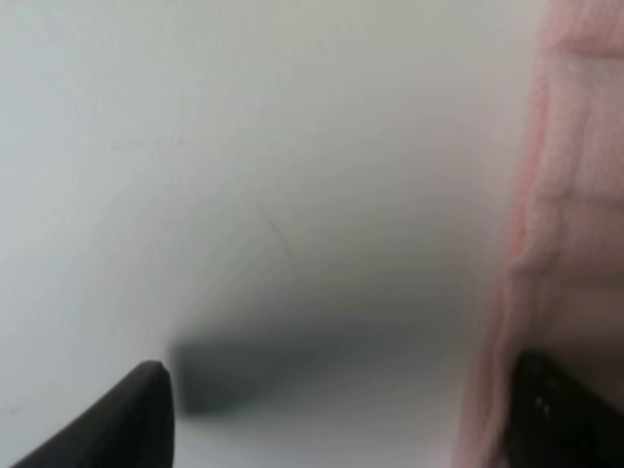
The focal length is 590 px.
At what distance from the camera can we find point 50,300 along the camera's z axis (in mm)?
117

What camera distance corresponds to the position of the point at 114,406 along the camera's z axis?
0.301 feet

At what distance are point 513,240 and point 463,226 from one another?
11mm

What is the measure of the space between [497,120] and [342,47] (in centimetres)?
2.9

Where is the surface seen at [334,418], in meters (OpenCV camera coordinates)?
(0.005, 0.039, 0.125)

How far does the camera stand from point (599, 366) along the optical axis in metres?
0.115

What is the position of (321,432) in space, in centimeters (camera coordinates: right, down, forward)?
(0.2, 4.3, 12.6)

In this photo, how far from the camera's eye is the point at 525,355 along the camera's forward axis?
0.110 metres

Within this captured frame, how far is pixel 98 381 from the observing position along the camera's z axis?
124mm

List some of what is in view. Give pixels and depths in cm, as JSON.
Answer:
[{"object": "pink towel", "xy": [575, 195], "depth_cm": 10.5}]

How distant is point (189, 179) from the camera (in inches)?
4.20

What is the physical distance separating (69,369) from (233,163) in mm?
56

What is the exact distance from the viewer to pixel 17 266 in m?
0.115

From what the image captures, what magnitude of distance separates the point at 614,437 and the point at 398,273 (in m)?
0.044

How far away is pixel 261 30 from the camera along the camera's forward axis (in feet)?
0.320

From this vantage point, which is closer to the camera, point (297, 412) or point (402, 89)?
point (402, 89)
